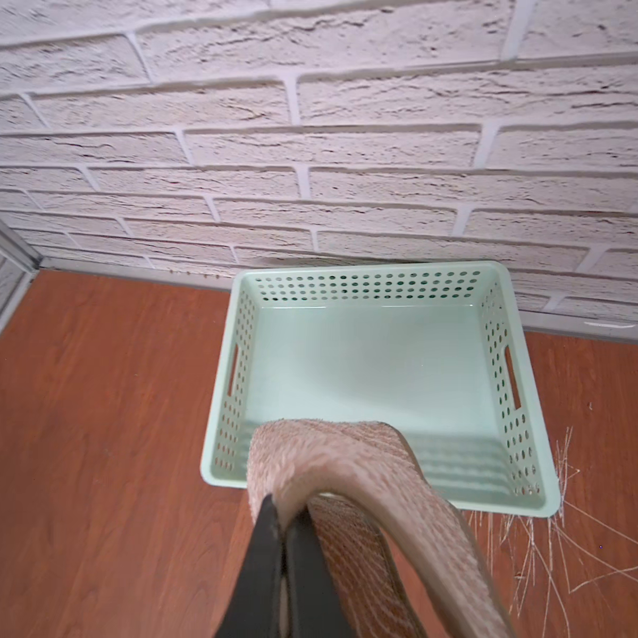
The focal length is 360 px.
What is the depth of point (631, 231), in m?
0.356
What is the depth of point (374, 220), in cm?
42.4
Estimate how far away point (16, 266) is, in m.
0.729
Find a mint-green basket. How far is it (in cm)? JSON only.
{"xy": [395, 344], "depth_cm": 49.1}
